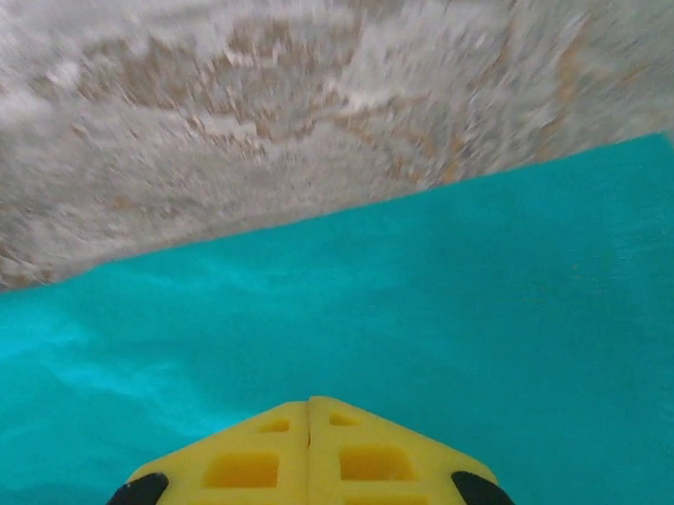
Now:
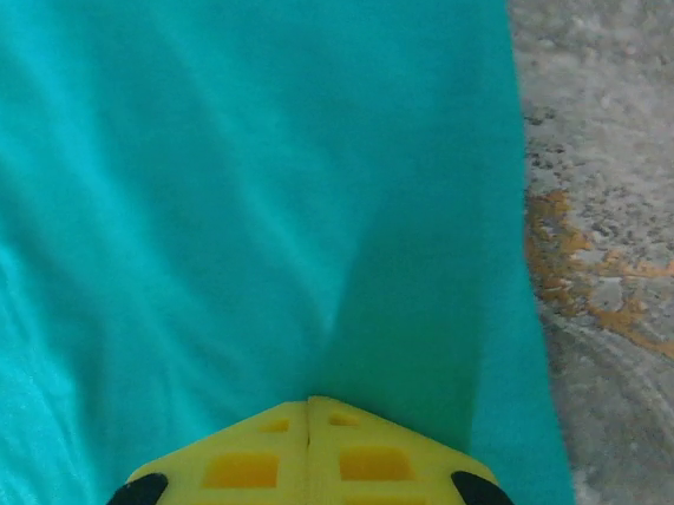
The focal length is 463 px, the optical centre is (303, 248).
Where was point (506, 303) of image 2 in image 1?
[112, 337]
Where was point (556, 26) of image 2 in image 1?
[105, 229]
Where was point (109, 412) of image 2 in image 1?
out of view
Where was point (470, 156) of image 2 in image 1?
[90, 281]
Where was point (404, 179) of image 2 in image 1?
[71, 295]
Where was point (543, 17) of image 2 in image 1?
[100, 226]
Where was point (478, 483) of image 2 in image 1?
on the gripper
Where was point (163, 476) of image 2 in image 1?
on the gripper
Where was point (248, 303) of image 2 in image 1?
[25, 366]
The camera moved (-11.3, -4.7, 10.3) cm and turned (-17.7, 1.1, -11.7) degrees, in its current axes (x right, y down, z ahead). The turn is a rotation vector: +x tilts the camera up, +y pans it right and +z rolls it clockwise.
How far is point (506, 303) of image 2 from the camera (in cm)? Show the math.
Same point in image 1: (112, 337)
Lens distortion: small
Without the rotation = (112, 337) rotated by (17.7, -1.1, 11.7) degrees = (102, 152)
Shift in x = 102 - 506 = -404 px
Pixels from centre = 102 - 303 = -201 px
Depth = (focal length × move right - pixels from centre × move ahead) / shift = (463 × (-11.3) - (-201) × 10.3) / (-404) = (-5231.9 - (-2070.3)) / (-404) = -3161.6 / (-404) = 7.8 cm
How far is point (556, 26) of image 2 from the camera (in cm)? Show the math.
Same point in image 1: (105, 229)
Lens distortion: small
Without the rotation = (105, 229) rotated by (17.7, -1.1, 11.7) degrees = (102, 33)
Shift in x = 102 - 556 = -454 px
Pixels from centre = 102 - 303 = -201 px
Depth = (focal length × move right - pixels from centre × move ahead) / shift = (463 × (-11.3) - (-201) × 10.3) / (-454) = (-5231.9 - (-2070.3)) / (-454) = -3161.6 / (-454) = 7.0 cm
